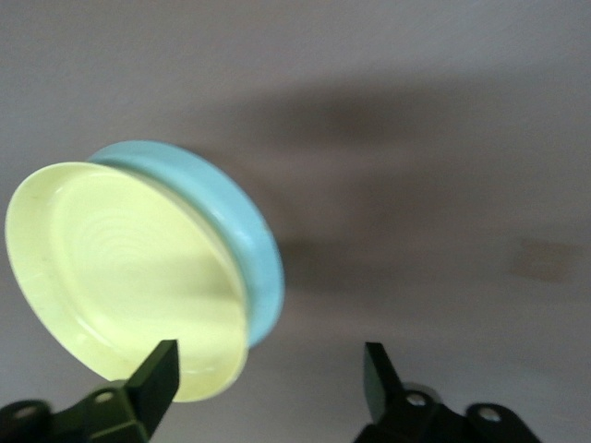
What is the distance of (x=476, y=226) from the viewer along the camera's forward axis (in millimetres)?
192

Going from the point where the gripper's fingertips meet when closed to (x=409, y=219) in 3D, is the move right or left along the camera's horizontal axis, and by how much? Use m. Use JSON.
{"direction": "right", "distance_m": 0.074}

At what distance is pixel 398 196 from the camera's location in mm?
198

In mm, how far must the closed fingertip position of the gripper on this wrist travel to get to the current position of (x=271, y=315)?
75

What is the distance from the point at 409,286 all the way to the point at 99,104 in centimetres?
22.9

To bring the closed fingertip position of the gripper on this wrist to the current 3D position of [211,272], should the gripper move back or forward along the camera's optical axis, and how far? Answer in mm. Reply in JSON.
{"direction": "forward", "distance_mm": 46}

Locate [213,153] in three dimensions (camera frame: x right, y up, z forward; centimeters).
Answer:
(-5.2, 4.3, 22.0)

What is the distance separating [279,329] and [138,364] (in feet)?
0.347

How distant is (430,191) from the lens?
192 millimetres

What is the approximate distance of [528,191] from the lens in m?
0.178

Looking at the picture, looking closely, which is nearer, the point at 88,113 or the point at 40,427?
the point at 40,427

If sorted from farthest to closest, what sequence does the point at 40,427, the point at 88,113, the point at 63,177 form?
the point at 88,113, the point at 63,177, the point at 40,427

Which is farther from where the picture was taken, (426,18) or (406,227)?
(406,227)

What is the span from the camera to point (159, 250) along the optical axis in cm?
21.6

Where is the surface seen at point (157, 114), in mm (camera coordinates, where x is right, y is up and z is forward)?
(-87, 67, 221)

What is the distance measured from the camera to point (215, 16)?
0.188 m

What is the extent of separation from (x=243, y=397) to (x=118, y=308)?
129 millimetres

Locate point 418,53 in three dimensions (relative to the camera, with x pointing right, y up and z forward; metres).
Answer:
(0.057, 0.081, 0.168)

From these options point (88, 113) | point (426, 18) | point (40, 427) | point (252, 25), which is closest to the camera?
point (40, 427)

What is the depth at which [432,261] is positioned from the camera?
20.7 centimetres

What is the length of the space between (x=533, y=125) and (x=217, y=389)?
228 millimetres

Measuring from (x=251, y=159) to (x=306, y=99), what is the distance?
0.049 m

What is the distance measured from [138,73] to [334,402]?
0.266 metres

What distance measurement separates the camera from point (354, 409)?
0.885 ft

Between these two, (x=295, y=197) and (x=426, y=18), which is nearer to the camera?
(x=426, y=18)

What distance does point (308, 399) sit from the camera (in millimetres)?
279

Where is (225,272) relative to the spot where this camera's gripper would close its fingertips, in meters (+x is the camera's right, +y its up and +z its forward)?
(-0.030, 0.031, 0.041)
